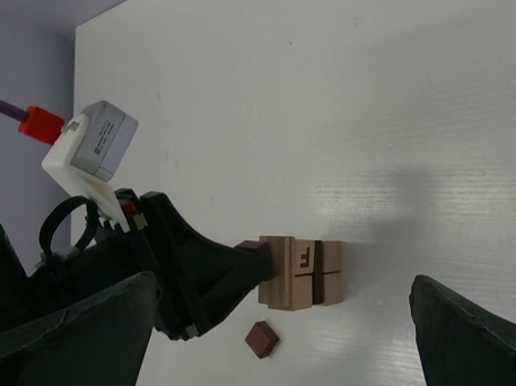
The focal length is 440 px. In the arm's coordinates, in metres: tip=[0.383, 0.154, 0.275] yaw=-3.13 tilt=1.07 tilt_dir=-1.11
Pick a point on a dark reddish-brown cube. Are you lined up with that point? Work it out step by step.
Dark reddish-brown cube: pixel (262, 339)
Where the gripper would land if it went straight down: (497, 263)
Offset right in the image ~ -0.240 m
Offset up in the image ~ -0.088 m
Image right, in the arm's axes = (cos(yaw), sin(yaw)) = (cos(-3.13), sin(-3.13)) = (-1.000, -0.012)
Image up, in the arm's axes = (-sin(yaw), cos(yaw)) = (0.012, -1.000)
Move = offset right * image right + offset up * image up = -0.240 * (-1.000, -0.012) + (-0.088) * (0.012, -1.000) = (0.239, 0.091) m
Goal = tip + move = (0.383, 0.154) + (0.239, 0.091) = (0.622, 0.245) m
Length of the move = sqrt(0.239**2 + 0.091**2) = 0.256 m
Lined up (within 0.02 m)? 0.256 >= 0.02, so no
